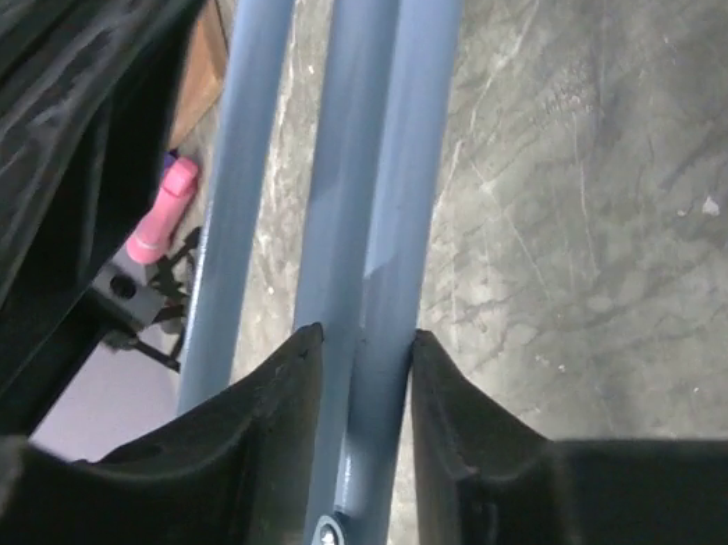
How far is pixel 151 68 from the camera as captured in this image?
10.6 cm

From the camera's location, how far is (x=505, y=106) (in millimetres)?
205

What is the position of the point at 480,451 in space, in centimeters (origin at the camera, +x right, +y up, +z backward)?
(1.4, -2.2, -7.3)

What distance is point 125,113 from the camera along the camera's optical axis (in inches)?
4.52

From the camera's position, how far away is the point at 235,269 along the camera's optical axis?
0.14 meters

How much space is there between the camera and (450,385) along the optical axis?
101 mm

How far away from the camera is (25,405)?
124mm

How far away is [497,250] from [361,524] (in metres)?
0.12

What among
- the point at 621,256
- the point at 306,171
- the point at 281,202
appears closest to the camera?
the point at 621,256

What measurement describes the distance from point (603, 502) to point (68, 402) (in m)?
0.94

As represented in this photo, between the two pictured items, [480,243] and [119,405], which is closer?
[480,243]

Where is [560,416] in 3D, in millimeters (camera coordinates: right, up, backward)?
(71, -52, -215)

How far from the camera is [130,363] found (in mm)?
891

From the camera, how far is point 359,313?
0.14m

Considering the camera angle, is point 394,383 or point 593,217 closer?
point 394,383

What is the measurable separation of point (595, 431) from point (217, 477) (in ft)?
0.57

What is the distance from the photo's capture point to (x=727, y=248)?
0.15 m

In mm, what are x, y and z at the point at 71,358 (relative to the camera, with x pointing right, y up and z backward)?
(-64, -19, -134)

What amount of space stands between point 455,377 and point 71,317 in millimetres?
89

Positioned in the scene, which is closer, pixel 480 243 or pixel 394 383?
pixel 394 383

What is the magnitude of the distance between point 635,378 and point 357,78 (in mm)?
123

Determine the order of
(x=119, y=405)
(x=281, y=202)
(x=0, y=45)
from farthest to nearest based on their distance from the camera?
(x=119, y=405)
(x=281, y=202)
(x=0, y=45)

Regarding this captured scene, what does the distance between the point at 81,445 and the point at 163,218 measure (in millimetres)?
433
